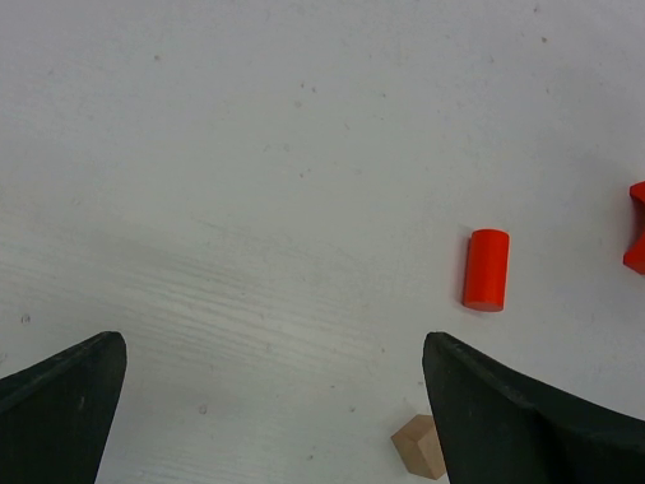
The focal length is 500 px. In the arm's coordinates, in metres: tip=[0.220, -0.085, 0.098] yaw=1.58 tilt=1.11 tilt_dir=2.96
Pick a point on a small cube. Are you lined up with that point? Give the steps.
Small cube: pixel (417, 442)
Spot straight below the gripper: (199, 383)
Error right in the image ~ 0.114 m
Error up in the image ~ -0.030 m
Image right, in the arm's axes = (cos(yaw), sin(yaw)) = (cos(1.58), sin(1.58)) = (-0.009, 1.000)
Image up, in the arm's axes = (-sin(yaw), cos(yaw)) = (-1.000, -0.009)
Move = error right * image right + error up * image up = 0.114 * (-0.009, 1.000) + (-0.030) * (-1.000, -0.009) = (0.029, 0.114) m
Target = tip + move = (0.220, -0.085) + (0.029, 0.114) = (0.249, 0.029) m
Distance to move = sqrt(0.029**2 + 0.114**2) = 0.118 m
Lined up (within 0.02 m)? 0.118 >= 0.02, so no
